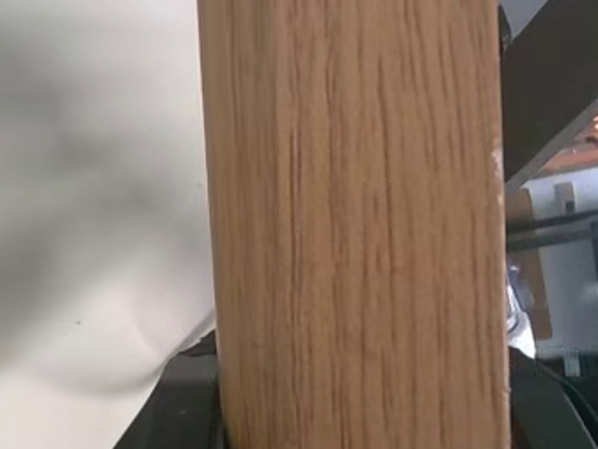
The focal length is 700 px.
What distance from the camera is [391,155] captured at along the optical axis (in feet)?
0.226

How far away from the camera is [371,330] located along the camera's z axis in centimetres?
6.6

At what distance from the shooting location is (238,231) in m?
0.071

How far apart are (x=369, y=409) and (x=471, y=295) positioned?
0.57 inches

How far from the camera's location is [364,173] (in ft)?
0.225

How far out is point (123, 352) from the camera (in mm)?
249

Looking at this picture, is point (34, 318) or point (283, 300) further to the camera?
point (34, 318)

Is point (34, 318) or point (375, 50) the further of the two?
point (34, 318)

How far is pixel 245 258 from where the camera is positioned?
6.9cm

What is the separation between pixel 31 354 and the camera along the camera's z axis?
0.670 feet

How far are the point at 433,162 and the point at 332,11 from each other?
0.018 meters

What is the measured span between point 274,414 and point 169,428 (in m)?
0.012

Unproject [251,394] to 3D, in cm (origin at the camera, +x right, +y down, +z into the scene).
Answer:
(-0.5, 1.7, 6.7)

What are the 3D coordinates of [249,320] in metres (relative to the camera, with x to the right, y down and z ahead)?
(-0.005, 0.009, 0.068)

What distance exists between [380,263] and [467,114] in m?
0.017

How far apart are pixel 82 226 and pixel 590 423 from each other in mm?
196

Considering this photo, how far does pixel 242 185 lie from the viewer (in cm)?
7.1

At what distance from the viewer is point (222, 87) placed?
7.4cm

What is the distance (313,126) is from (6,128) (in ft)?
0.568

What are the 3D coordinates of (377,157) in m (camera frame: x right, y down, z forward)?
(0.007, -0.006, 0.069)

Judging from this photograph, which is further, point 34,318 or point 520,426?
point 34,318
